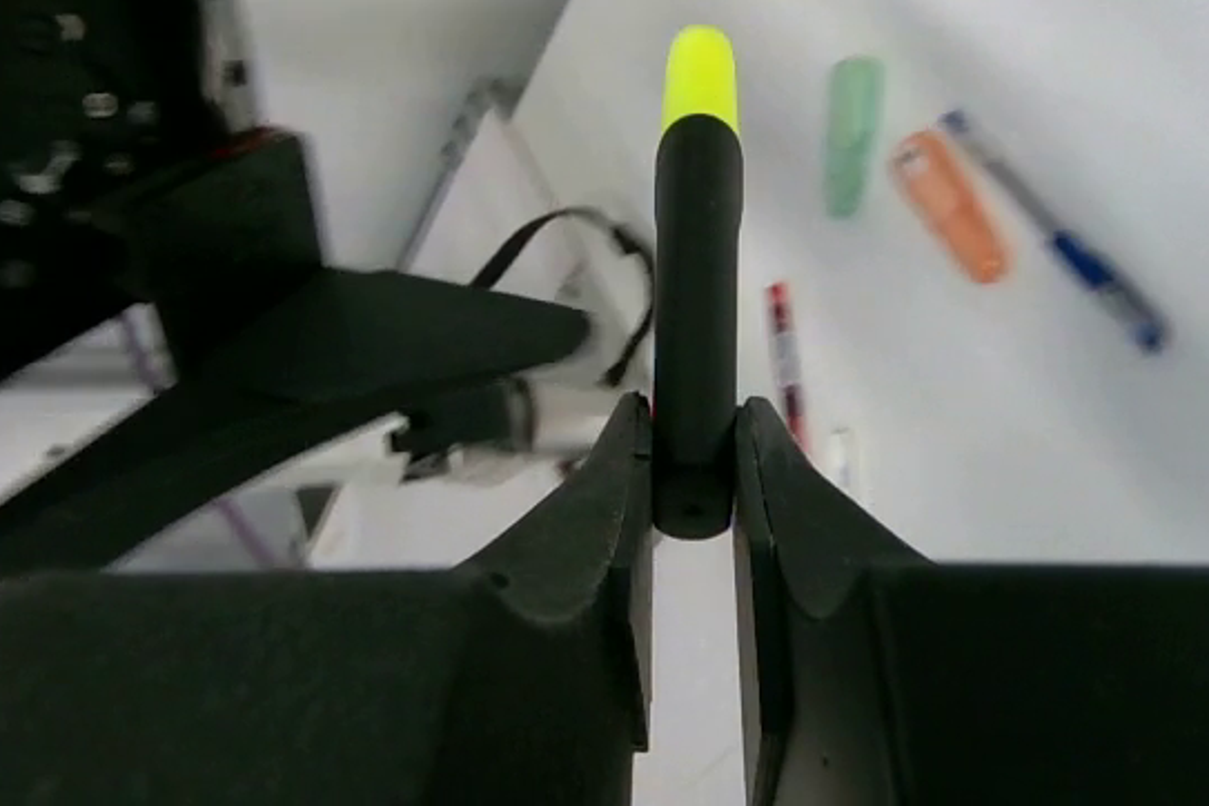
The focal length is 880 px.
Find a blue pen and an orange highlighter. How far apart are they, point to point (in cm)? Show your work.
Blue pen: at (1121, 297), depth ≈ 36.5 cm
Orange highlighter: at (931, 179), depth ≈ 42.8 cm
Gap in the image plane ≈ 8.6 cm
Depth gap = 42.8 - 36.5 = 6.3 cm
Straight-line distance = √(gap in the image plane² + depth gap²) = √(8.6² + 6.3²) = 10.7 cm
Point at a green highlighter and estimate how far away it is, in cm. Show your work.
Location: (858, 79)
Edge pixels: (848, 215), (858, 55)
Span in pixels = √((858 - 848)² + (215 - 55)²) = 160 px
Physical span ≈ 8.6 cm
Distance from the camera = focal length · physical span / span in pixels = 880 · 8.6 / 160 = 47.3 cm
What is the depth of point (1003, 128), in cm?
41.3
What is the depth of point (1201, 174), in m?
0.348
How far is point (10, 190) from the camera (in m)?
0.162
